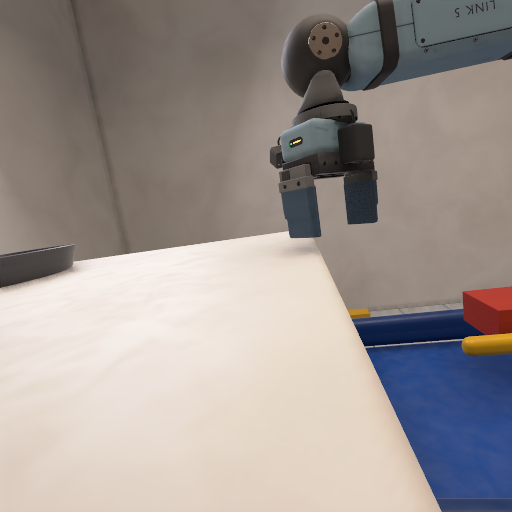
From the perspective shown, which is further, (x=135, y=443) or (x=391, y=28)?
(x=391, y=28)

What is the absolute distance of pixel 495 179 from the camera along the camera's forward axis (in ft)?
6.34

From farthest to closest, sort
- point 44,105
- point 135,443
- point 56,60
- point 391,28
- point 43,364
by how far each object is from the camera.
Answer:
point 56,60, point 44,105, point 391,28, point 43,364, point 135,443

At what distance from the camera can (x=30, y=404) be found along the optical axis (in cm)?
9.6

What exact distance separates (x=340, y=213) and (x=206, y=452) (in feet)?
7.05

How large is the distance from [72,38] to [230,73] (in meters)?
1.13

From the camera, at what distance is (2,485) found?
6.5cm

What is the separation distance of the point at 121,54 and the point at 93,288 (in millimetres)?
2472

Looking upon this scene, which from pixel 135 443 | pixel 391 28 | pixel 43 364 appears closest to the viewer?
pixel 135 443

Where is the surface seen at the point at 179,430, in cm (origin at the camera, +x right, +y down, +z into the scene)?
(-1.9, 4.3, 7.3)

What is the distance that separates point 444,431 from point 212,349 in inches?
35.67

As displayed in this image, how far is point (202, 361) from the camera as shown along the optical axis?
0.11 metres

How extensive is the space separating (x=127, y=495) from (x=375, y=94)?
7.626 ft

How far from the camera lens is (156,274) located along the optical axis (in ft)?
1.03

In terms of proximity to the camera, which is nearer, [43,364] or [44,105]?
[43,364]

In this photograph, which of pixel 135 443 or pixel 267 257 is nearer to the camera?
pixel 135 443

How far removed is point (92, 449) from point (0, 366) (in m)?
0.10

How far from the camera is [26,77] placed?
1.66 metres

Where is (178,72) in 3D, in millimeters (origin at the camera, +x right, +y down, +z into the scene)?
(-542, -1282, 2086)

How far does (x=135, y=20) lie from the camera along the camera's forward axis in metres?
2.07

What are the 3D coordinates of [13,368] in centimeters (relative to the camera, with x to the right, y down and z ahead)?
(-10.3, 4.8, 12.7)

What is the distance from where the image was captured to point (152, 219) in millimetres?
2297

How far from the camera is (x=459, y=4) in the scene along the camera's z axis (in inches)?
11.22
